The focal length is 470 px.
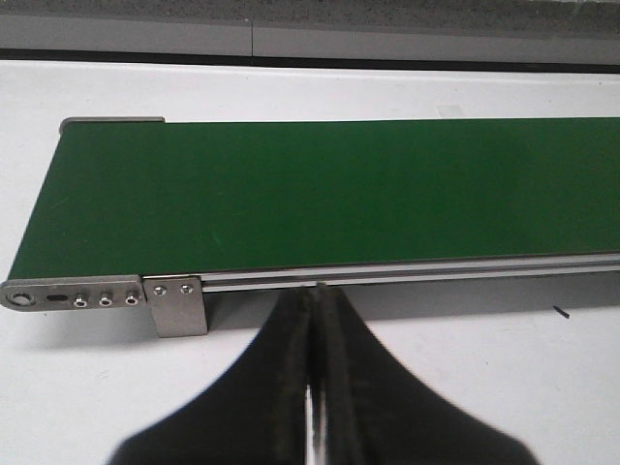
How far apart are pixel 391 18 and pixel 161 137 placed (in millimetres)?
326

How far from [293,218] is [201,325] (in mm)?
98

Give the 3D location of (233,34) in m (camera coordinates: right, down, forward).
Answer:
(-0.090, -0.207, 0.559)

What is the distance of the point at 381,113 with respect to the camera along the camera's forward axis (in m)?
0.538

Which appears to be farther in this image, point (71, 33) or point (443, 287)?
point (71, 33)

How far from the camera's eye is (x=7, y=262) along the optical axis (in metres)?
0.367

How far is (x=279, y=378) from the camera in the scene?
0.077 meters

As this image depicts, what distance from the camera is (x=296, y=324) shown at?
3.84 inches

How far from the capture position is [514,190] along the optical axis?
0.360 meters

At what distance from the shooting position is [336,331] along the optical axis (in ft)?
0.308

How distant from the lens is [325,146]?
0.380m

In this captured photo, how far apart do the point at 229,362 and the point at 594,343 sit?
0.881 feet

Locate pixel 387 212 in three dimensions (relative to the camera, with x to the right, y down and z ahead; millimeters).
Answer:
(54, 1, 335)

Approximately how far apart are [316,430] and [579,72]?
0.683 meters

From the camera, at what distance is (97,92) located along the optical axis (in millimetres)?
523

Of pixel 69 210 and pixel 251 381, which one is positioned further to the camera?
pixel 69 210

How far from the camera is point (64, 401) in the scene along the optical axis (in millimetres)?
300

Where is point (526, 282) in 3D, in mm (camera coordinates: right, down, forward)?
(176, 58, 391)

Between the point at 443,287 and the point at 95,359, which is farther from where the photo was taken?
the point at 443,287

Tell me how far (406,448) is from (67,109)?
530 millimetres

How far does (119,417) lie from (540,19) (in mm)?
587

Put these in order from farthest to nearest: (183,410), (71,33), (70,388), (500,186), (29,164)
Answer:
(71,33) > (29,164) > (500,186) > (70,388) > (183,410)

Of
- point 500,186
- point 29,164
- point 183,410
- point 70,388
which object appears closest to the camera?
point 183,410
